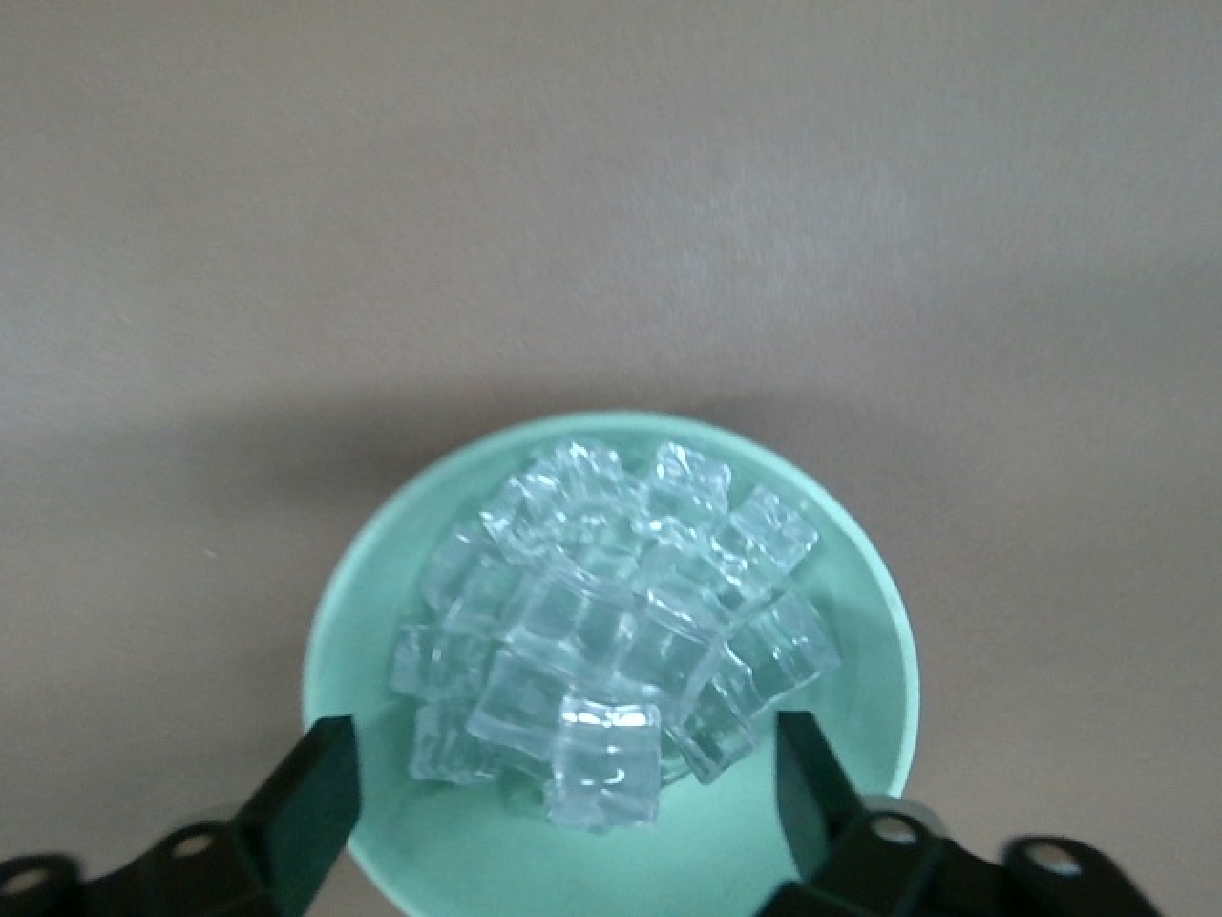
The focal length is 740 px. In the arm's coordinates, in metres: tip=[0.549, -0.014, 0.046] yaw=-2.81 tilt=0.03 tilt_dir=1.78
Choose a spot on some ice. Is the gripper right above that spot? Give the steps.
Ice: at (604, 784)
Going straight down, the gripper lands at: (571, 686)
Gap right in the image ≈ 0.007 m
Gap up in the image ≈ -0.028 m
Image right, in the arm's axes = (cos(yaw), sin(yaw)) = (cos(-2.81), sin(-2.81)) = (-0.946, -0.326)
Image up, in the arm's axes = (-sin(yaw), cos(yaw)) = (0.326, -0.946)
Move = gap right · image right + gap up · image up = 0.007 · (-0.946, -0.326) + (-0.028) · (0.326, -0.946) = (-0.016, 0.024) m
New position = tip + move = (0.549, -0.014) + (-0.016, 0.024) = (0.533, 0.010) m
Distance to move = √((-0.016)² + 0.024²) = 0.029 m
Lined up (within 0.02 m)? 0.029 ≥ 0.02, so no
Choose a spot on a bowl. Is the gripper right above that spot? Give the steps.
Bowl: at (447, 851)
Going straight down, the gripper lands at: (571, 686)
Gap right in the image ≈ -0.031 m
Gap up in the image ≈ -0.039 m
Image right, in the arm's axes = (cos(yaw), sin(yaw)) = (cos(-2.81), sin(-2.81)) = (-0.946, -0.326)
Image up, in the arm's axes = (-sin(yaw), cos(yaw)) = (0.326, -0.946)
Move = gap right · image right + gap up · image up = -0.031 · (-0.946, -0.326) + (-0.039) · (0.326, -0.946) = (0.017, 0.047) m
New position = tip + move = (0.549, -0.014) + (0.017, 0.047) = (0.566, 0.033) m
Distance to move = √(0.017² + 0.047²) = 0.050 m
Lined up (within 0.02 m)? 0.050 ≥ 0.02, so no
